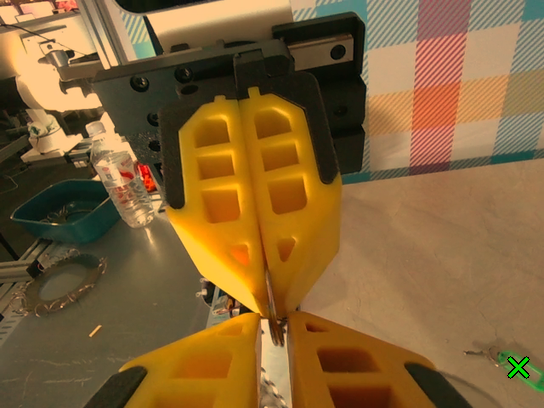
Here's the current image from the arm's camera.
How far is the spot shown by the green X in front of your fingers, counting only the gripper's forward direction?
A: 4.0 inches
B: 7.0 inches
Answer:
B
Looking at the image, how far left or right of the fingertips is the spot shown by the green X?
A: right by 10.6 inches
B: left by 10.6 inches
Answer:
A
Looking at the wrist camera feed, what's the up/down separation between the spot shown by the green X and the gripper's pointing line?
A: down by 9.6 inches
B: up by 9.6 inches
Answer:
A
